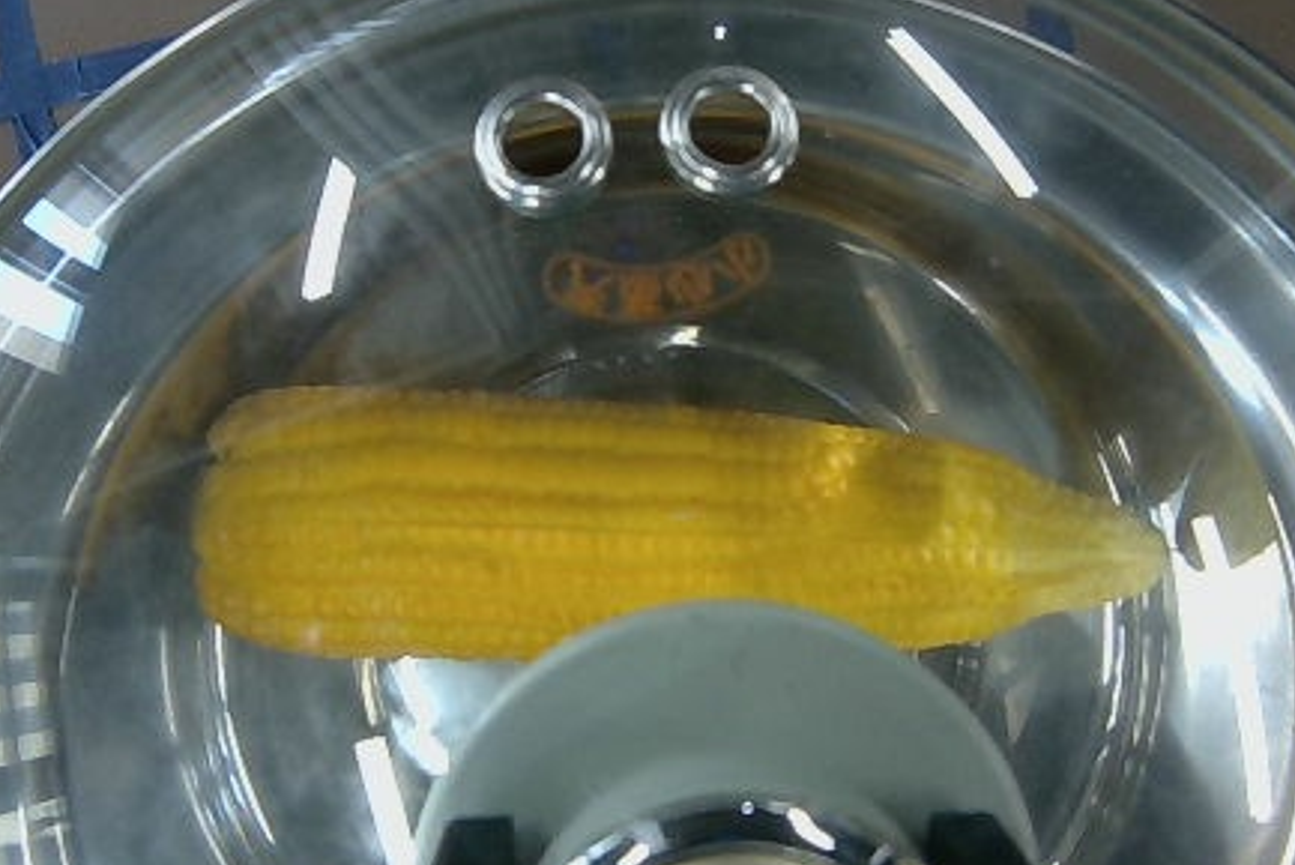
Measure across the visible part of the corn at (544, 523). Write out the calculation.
Physical size ≈ 17.1 cm
Edge pixels: (195, 523), (1137, 523)
Size in pixels = 1137 − 195 = 942 px
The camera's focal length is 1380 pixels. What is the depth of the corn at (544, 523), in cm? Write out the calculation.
Depth = focal length × physical size / size in pixels = 1380 × 17.1 / 942 = 25.1 cm
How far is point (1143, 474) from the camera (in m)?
0.253
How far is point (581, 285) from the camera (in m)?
0.257
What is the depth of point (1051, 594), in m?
0.254
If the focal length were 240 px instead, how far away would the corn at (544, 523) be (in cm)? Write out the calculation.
Depth = focal length × physical size / size in pixels = 240 × 17.1 / 942 = 4.4 cm
